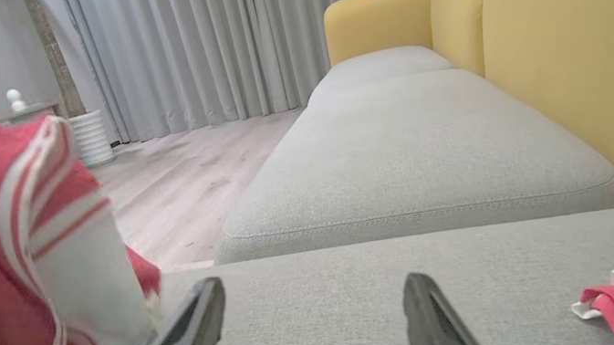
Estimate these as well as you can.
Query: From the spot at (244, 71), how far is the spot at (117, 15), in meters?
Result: It's about 1.07 m.
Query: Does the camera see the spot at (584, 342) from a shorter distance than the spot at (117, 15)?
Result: yes
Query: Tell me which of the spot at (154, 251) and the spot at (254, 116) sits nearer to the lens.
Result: I'd say the spot at (154, 251).
